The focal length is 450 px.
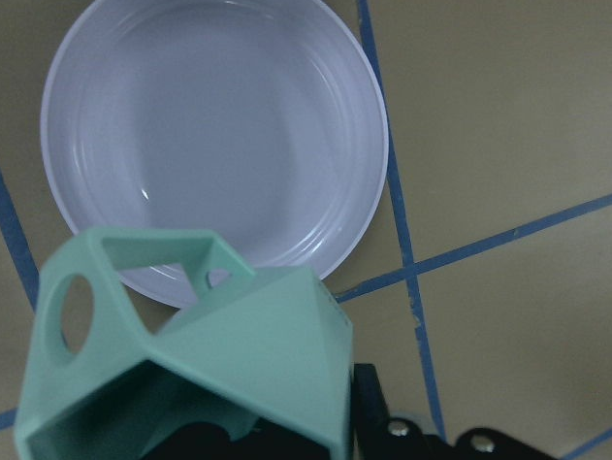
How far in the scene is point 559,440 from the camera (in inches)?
16.92

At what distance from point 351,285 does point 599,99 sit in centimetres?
26.9

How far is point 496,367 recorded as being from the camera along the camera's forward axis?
38.9 centimetres

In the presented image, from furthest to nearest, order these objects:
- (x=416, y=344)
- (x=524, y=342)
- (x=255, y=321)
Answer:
(x=524, y=342), (x=416, y=344), (x=255, y=321)

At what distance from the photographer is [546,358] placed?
16.04 inches

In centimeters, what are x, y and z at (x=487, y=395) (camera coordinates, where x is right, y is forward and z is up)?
(15.8, 39.1, -14.4)

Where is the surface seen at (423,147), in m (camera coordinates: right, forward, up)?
(0.086, 0.331, 0.061)

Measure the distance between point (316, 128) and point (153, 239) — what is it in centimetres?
16.9

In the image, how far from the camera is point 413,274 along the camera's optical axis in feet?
1.14

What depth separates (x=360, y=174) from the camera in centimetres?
30.2

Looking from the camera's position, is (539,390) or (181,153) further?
(539,390)

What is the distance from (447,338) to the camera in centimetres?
36.7

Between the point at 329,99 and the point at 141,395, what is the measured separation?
21.3 centimetres

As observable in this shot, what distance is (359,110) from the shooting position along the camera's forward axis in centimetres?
29.4

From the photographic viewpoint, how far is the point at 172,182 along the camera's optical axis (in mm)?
273

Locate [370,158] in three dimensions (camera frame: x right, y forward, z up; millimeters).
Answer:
(43, 298, 47)

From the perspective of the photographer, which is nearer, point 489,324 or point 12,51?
point 12,51

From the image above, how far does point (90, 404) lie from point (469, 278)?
30.6 centimetres

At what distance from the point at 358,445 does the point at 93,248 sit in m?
0.09

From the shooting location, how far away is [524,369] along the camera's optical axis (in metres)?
0.40

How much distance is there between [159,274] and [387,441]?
0.20m

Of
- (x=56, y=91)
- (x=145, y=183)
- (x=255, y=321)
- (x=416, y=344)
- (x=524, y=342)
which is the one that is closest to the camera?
(x=255, y=321)

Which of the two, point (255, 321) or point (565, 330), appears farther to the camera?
point (565, 330)
